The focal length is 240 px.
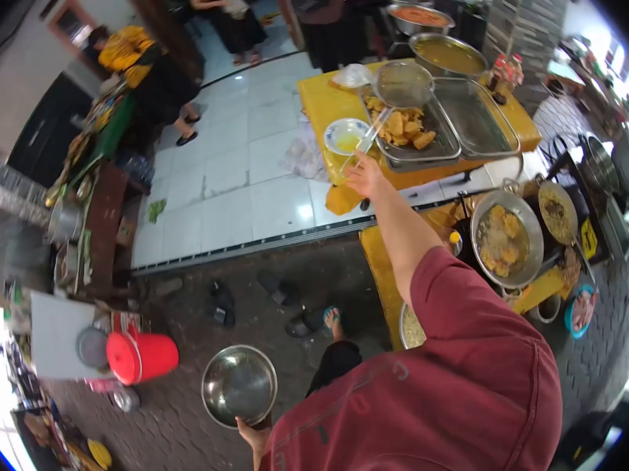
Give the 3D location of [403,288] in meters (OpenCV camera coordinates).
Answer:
(0.136, 0.081, 0.344)

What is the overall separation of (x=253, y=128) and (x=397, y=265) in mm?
1643

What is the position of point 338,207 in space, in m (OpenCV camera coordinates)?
(0.083, -0.097, 0.822)

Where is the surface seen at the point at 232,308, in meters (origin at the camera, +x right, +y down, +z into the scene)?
(-0.497, 0.444, 1.369)

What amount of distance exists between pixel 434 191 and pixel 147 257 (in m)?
2.037

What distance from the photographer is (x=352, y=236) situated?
4.588ft

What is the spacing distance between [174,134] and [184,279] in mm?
1315

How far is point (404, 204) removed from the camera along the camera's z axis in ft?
1.391

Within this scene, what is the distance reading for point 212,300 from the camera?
4.542ft

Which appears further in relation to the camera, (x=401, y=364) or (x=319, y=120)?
(x=319, y=120)

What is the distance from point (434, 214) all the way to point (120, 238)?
2165 millimetres

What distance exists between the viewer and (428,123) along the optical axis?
2.312 feet

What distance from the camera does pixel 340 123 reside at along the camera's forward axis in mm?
731

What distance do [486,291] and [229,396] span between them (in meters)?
0.683

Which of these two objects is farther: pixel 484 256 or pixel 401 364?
pixel 484 256

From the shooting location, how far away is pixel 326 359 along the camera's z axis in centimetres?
73.7

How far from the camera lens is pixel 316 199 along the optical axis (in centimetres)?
143.2

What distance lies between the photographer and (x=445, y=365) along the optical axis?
0.629 ft

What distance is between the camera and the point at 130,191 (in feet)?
4.963

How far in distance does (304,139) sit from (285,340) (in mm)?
1278
